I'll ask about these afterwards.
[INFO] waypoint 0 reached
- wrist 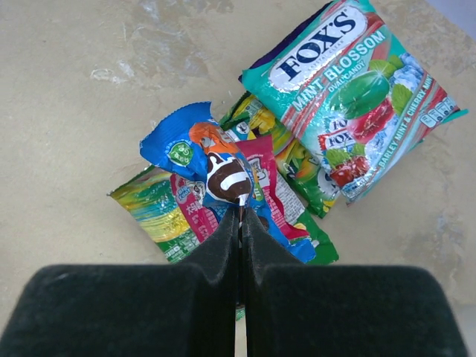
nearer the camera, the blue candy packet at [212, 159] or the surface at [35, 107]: blue candy packet at [212, 159]
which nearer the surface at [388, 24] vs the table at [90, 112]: table at [90, 112]
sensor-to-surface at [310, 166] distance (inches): 12
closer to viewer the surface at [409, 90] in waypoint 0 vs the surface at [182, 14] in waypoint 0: surface at [409, 90] in waypoint 0
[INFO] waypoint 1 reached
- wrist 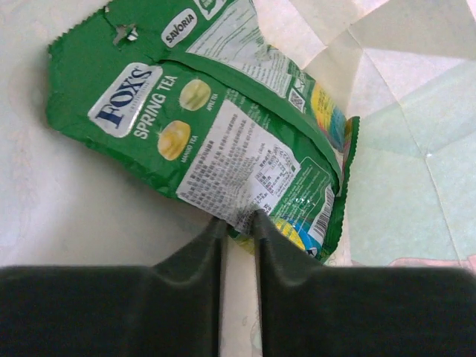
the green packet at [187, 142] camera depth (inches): 5
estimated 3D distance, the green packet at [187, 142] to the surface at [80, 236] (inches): 2
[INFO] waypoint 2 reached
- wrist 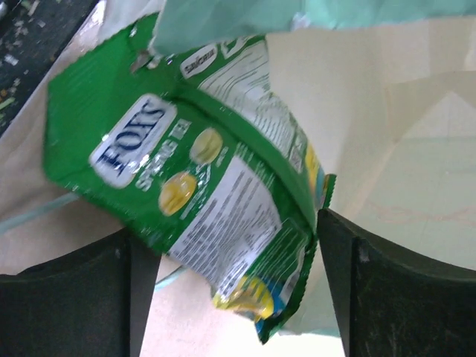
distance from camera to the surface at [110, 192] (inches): 4
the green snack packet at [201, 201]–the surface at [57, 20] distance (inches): 4
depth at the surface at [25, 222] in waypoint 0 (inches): 10
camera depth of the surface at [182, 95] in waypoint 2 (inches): 4
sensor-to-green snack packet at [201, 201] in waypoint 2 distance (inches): 4
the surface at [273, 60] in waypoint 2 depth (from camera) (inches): 8
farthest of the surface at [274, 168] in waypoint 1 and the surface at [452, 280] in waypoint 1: surface at [274, 168] in waypoint 1
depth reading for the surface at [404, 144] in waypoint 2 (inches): 14
